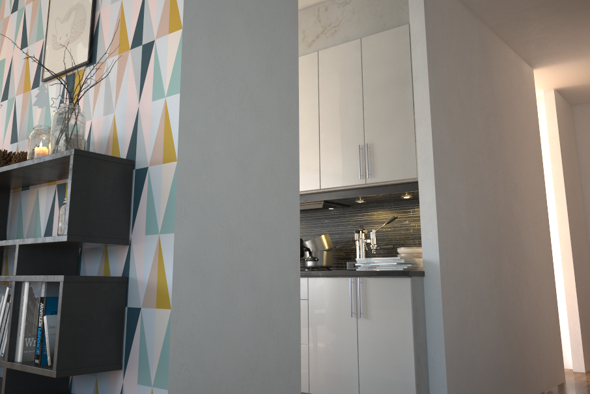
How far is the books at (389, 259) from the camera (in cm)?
353.5
